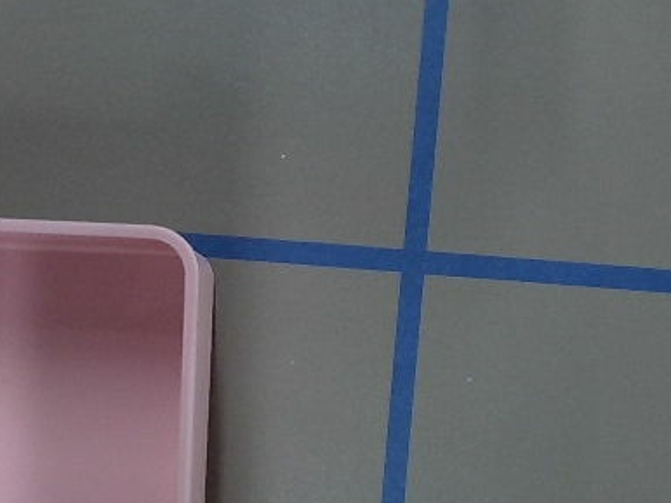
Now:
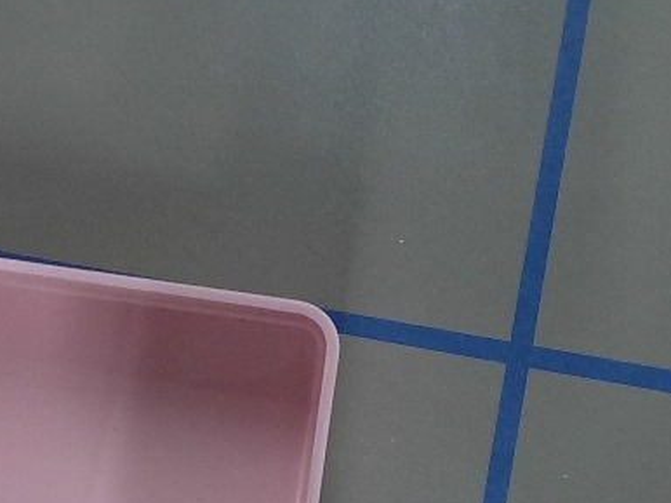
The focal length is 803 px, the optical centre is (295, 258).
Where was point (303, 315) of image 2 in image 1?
[159, 240]
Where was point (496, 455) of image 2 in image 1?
[398, 365]
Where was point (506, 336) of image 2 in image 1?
[399, 244]
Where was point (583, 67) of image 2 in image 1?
out of view
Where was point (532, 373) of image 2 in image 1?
[428, 279]
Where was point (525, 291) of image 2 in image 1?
[415, 196]
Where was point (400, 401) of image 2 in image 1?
[297, 321]
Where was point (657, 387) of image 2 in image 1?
[555, 280]
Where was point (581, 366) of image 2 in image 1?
[477, 267]
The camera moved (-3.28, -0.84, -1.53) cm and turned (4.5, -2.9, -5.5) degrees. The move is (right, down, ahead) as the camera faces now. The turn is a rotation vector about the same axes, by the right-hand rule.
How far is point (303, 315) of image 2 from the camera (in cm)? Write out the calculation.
In image 1: (159, 240)
Lens distortion: small
Corrected for the turn = (159, 240) rotated by (-4.5, 2.9, 5.5) degrees = (200, 292)
Disparity in x = 200 - 303 = -103 px
Pixels from centre = 200 - 295 = -95 px
Depth = (focal length * move right - pixels from centre * move ahead) / disparity = (803 * (-3.28) - (-95) * (-1.53)) / (-103) = (-2633.84 - 145.35) / (-103) = -2779.19 / (-103) = 27.0 cm
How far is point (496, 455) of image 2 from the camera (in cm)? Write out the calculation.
In image 1: (398, 365)
Lens distortion: small
Corrected for the turn = (398, 365) rotated by (-4.5, 2.9, 5.5) degrees = (427, 443)
Disparity in x = 427 - 496 = -69 px
Pixels from centre = 427 - 295 = 132 px
Depth = (focal length * move right - pixels from centre * move ahead) / disparity = (803 * (-3.28) - 132 * (-1.53)) / (-69) = (-2633.84 - (-201.96)) / (-69) = -2431.88 / (-69) = 35.2 cm
